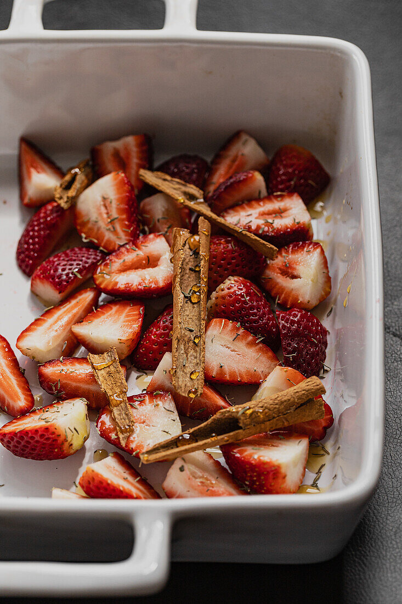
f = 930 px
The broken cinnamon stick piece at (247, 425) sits 14 in from the camera.
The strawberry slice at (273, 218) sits 17 in from the camera.
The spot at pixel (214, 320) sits 15 in from the camera.
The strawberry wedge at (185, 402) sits 15 in from the camera.
